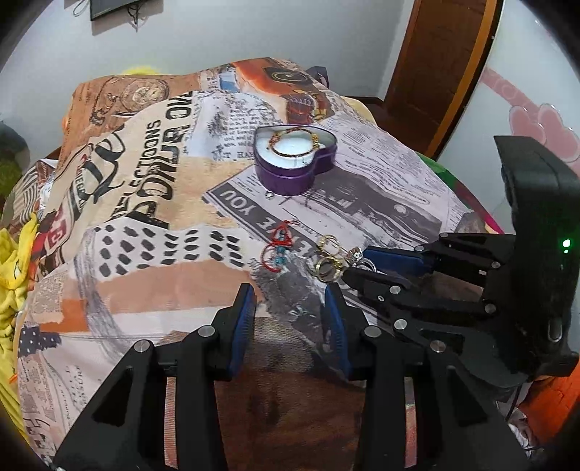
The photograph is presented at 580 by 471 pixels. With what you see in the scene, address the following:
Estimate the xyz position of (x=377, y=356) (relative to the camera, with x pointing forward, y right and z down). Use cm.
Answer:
(6.3, 3.0, 4.2)

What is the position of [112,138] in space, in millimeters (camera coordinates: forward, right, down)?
(224, -259, -139)

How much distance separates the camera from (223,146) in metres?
0.27

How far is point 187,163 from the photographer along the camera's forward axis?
0.23 metres

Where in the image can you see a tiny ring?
(268, 195)

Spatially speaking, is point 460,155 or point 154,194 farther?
point 460,155

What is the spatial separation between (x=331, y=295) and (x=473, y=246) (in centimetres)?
11.5

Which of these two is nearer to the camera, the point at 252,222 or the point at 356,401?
the point at 356,401

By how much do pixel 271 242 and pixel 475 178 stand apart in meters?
1.23

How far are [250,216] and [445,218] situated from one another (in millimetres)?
210

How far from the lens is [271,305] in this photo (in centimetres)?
13.2

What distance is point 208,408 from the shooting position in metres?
0.04

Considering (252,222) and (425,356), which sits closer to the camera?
(425,356)

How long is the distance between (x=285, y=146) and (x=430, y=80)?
6.235 feet

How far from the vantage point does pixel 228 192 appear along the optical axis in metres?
0.23

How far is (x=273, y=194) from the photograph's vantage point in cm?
22.8

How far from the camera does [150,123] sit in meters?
0.25

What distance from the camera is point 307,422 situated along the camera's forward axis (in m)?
0.08

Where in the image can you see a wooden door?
(442, 65)
